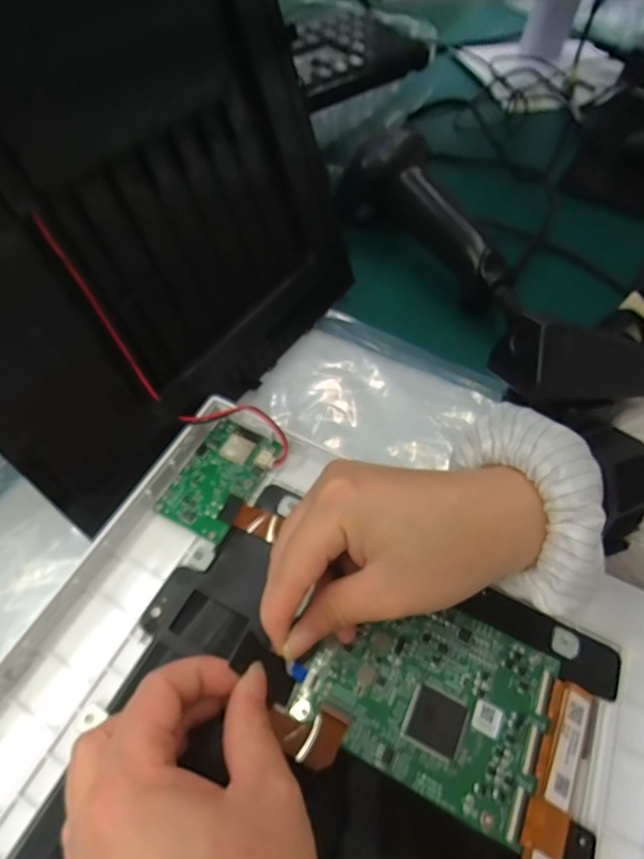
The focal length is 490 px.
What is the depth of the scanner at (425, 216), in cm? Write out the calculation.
Edges: (388, 131), (509, 316)
Physical span ≈ 16.3 cm
Span in the image = sqrt((509 - 388)^2 + (316 - 131)^2) = 221 px
Distance from the camera = focal length * physical span / span in the image = 490 * 16.3 / 221 = 36.1 cm
